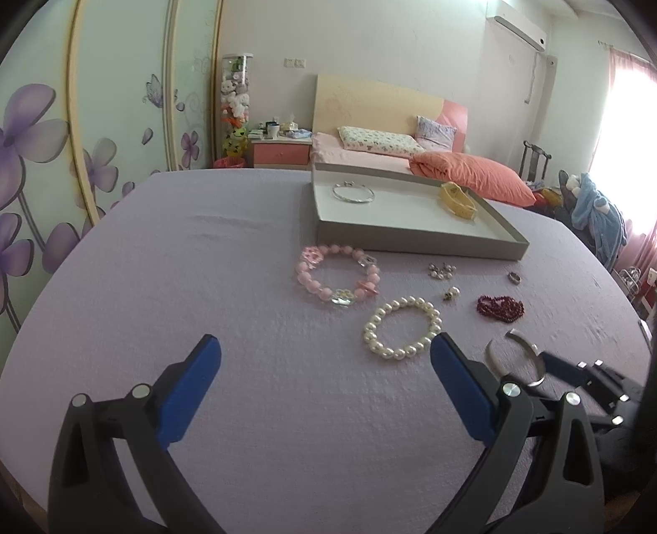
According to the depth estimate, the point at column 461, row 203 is 433 millimetres from the camera.
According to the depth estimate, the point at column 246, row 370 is 165 millimetres from the camera.
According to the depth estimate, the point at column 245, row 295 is 219 millimetres from the camera.
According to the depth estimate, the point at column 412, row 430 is 142 millimetres from the camera.
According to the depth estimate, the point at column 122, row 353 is 150 millimetres from the camera.
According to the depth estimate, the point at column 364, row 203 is 384 millimetres from the camera.
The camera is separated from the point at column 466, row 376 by 76 millimetres.
